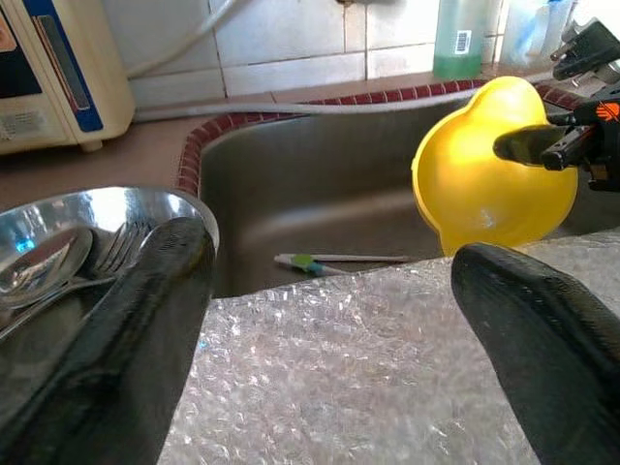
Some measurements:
Depth order question: does the spot at pixel (74, 132) come after the spot at pixel (479, 227) going away from the camera? Yes or no? Answer: yes
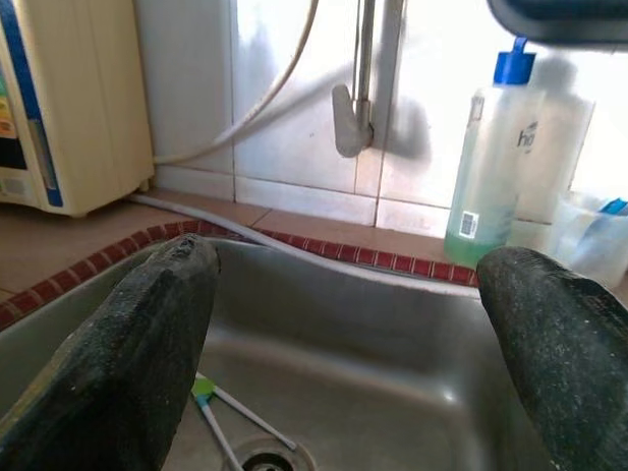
Depth order question: does the spot at pixel (606, 70) come after the spot at pixel (527, 379) going away from the camera? Yes or no? Answer: yes
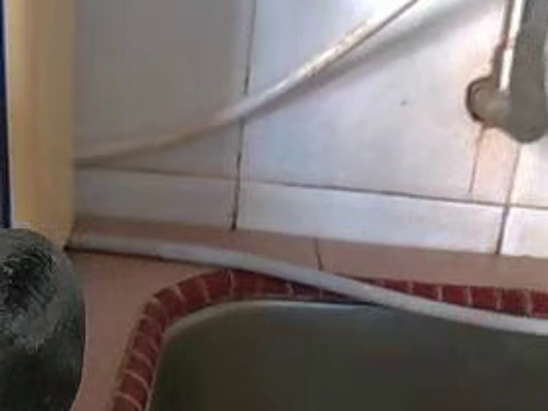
Depth order question: does the spot at pixel (340, 18) come after the spot at pixel (62, 350) going away from the camera? Yes or no? Answer: yes
